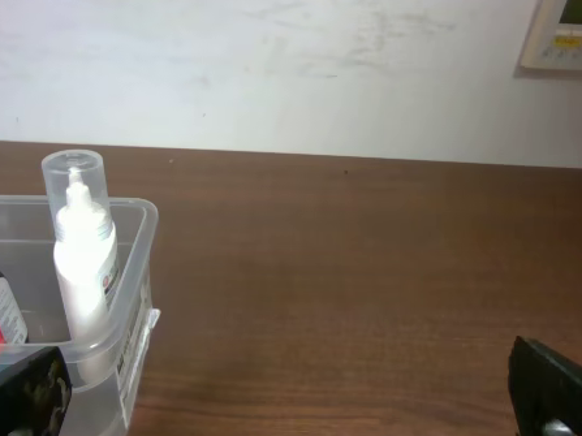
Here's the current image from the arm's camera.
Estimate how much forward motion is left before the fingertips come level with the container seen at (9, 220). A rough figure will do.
0.18 m.

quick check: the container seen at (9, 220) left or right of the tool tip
Left.

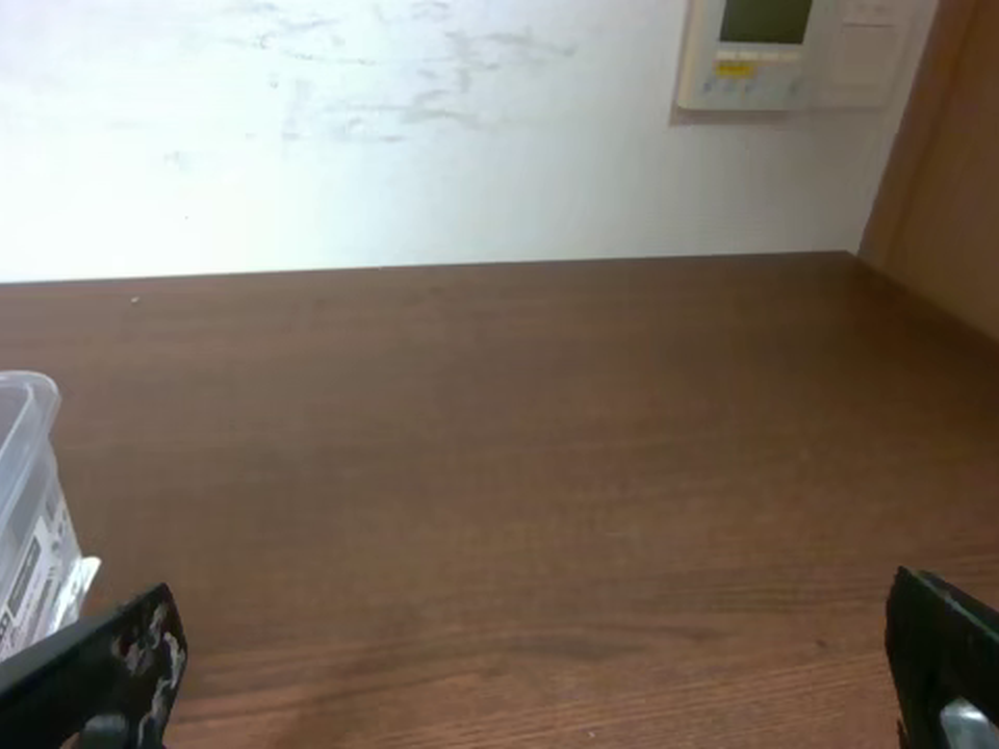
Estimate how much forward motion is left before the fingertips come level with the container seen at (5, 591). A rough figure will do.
0.09 m.

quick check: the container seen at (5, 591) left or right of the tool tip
Left.

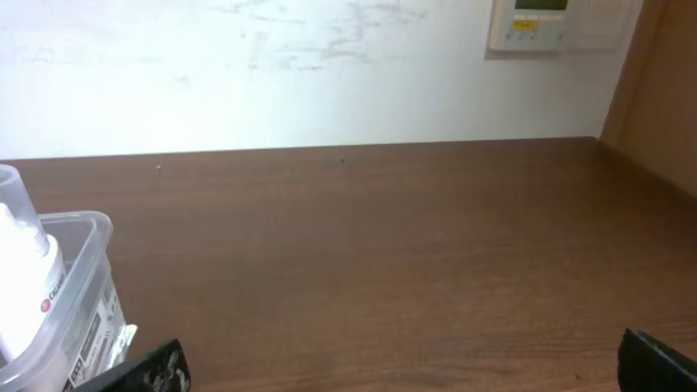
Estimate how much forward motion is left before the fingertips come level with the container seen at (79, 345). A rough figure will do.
0.09 m.

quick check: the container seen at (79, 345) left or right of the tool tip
Left.

